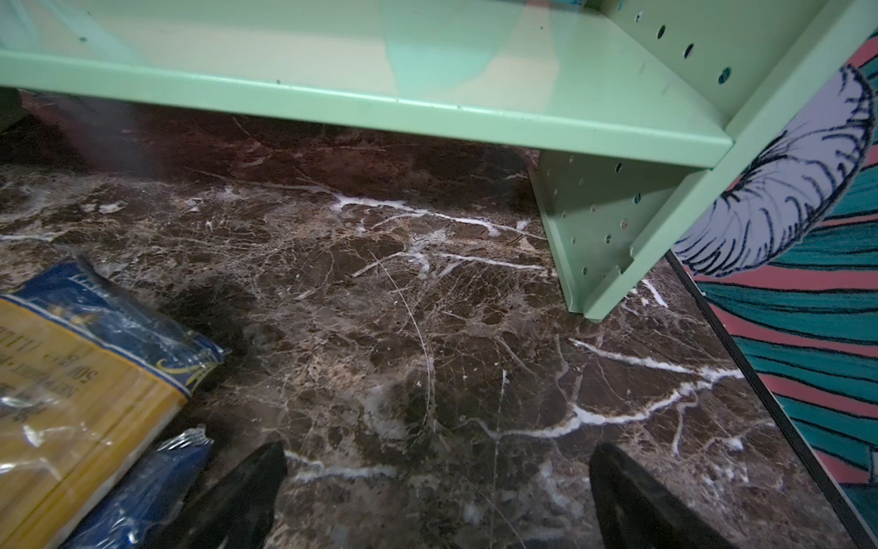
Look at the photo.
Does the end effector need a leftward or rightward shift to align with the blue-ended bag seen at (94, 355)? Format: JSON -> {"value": "left"}
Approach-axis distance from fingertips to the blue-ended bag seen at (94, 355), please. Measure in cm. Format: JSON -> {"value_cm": 4}
